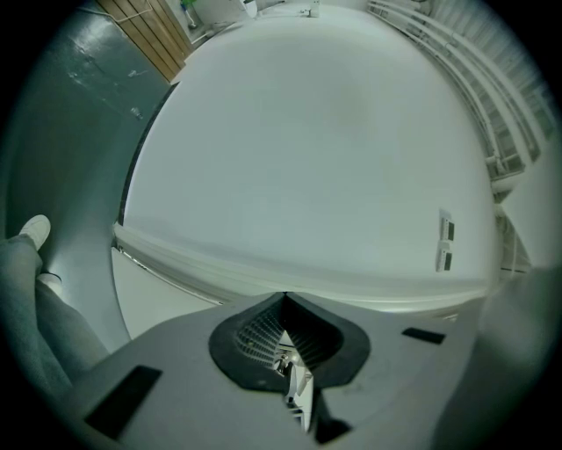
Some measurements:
In camera coordinates, the plain white panel located at (307, 150) has a depth of 35.6 cm.
Between the point at (377, 153) and the plain white panel located at (307, 150), the distance is 22.8 cm.
The camera is separated from the point at (212, 275) by 35.1 cm.
The point at (290, 208) has a depth from the camera of 35.7 cm.
Measured in 3D, the distance from the point at (377, 185) to the point at (212, 275) is 55.7 cm.
